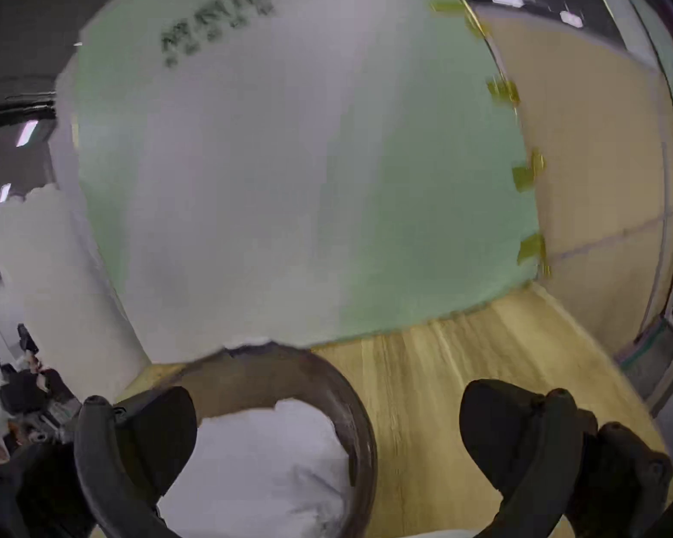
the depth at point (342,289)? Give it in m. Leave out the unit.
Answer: 0.509
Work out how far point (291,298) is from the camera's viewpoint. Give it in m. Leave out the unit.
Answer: 0.520
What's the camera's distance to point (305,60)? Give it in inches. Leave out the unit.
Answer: 14.3
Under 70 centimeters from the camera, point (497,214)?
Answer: Yes
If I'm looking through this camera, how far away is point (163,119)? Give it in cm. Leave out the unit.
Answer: 40.0
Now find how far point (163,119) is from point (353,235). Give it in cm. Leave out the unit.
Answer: 51.9
